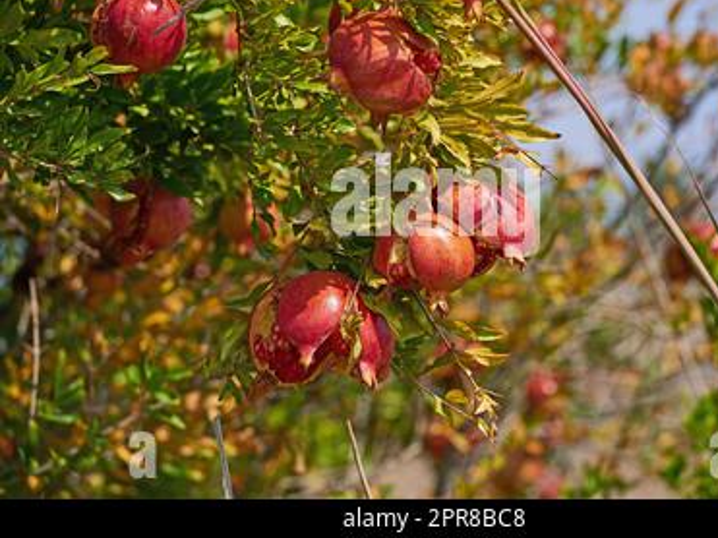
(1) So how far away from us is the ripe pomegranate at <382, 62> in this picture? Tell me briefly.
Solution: Somewhere near 4.4 feet.
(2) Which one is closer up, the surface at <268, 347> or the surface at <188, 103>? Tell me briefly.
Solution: That would be the surface at <268, 347>.
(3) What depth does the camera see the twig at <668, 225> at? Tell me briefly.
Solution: Close to 4.3 feet.
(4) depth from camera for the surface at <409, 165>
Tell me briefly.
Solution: That's 4.7 feet.
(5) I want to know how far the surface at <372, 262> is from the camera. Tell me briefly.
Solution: Approximately 4.7 feet.
